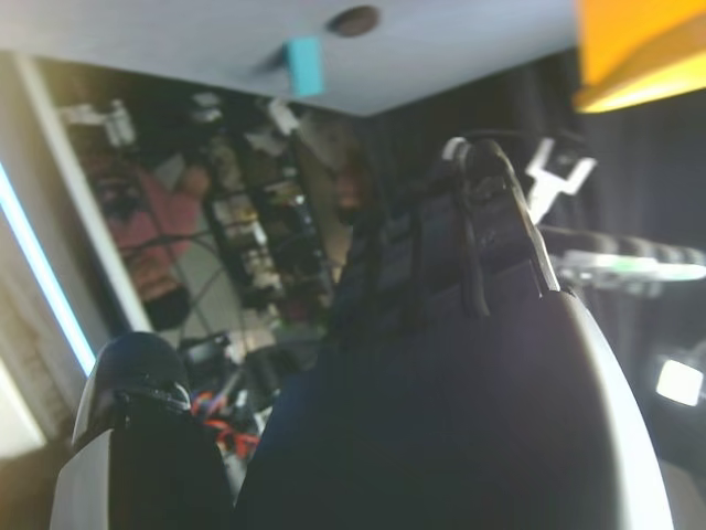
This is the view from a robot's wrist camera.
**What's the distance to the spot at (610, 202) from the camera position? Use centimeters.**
approximately 74 cm

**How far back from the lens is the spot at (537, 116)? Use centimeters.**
approximately 74 cm

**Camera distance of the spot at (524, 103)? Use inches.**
approximately 29 in

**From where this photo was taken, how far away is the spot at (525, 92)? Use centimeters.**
approximately 74 cm

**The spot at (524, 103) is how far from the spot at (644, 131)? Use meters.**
approximately 0.23 m

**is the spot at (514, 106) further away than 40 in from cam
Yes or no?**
no

